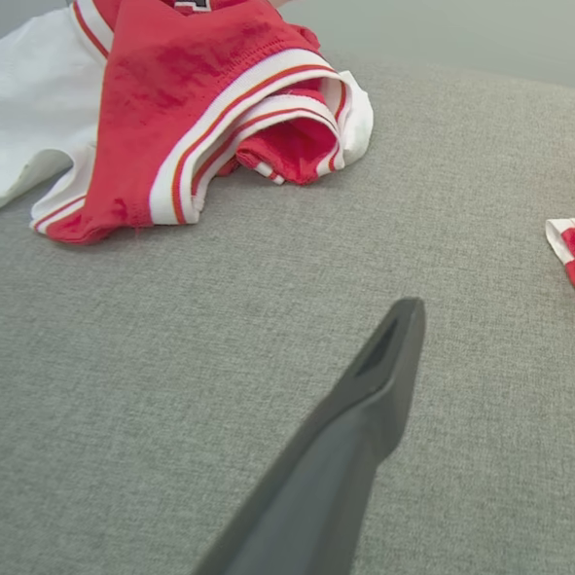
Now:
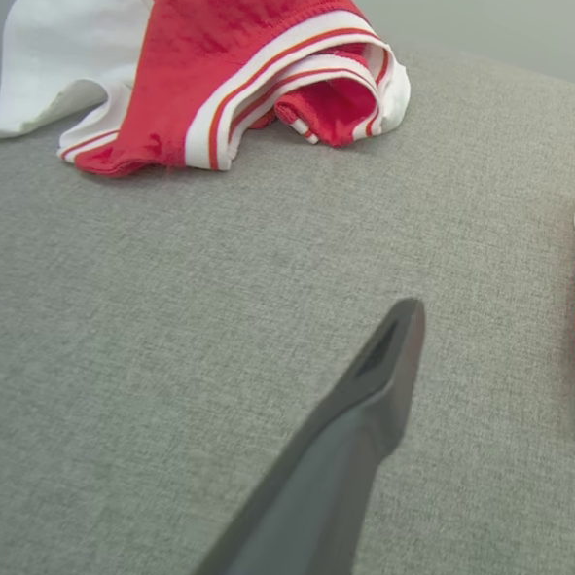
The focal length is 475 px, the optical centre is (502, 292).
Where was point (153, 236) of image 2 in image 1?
[127, 300]
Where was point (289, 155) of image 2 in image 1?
[256, 199]
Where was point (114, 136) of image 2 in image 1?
[82, 202]
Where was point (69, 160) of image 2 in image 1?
[41, 231]
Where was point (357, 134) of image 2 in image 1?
[321, 170]
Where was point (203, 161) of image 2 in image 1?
[170, 218]
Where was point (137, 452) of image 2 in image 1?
[128, 520]
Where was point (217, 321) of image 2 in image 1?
[195, 379]
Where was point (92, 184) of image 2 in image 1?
[66, 253]
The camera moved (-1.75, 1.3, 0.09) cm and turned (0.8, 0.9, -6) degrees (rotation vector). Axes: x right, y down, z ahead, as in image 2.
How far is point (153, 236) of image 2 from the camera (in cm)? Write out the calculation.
In image 1: (127, 300)
Lens distortion: too large to triangulate
Estimated depth ≈ 20.2 cm
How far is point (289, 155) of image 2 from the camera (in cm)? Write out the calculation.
In image 1: (256, 199)
Lens distortion: small
With the camera's turn undone = (256, 199) rotated by (-0.8, -0.9, 6) degrees = (258, 179)
Disparity in x = 258 - 289 = -31 px
Pixels from centre = 258 - 502 = -244 px
Depth = (focal length * move right - pixels from centre * move ahead) / disparity = (475 * (-1.75) - (-244) * 0.09) / (-31) = (-831.25 - (-21.96)) / (-31) = -809.29 / (-31) = 26.1 cm
